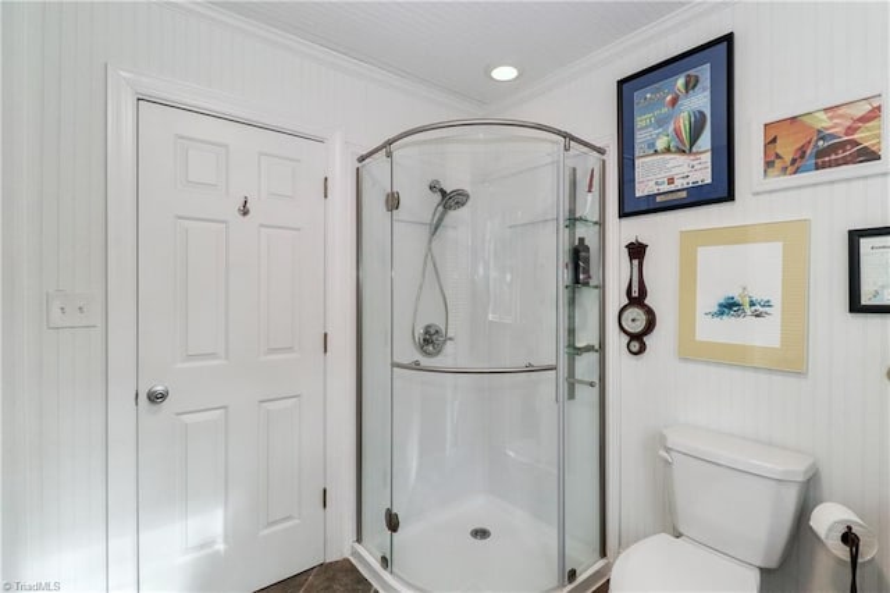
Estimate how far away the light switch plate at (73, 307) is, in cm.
142.4
